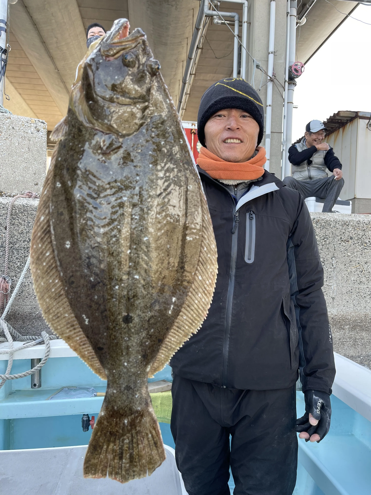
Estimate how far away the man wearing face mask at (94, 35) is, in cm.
321.9
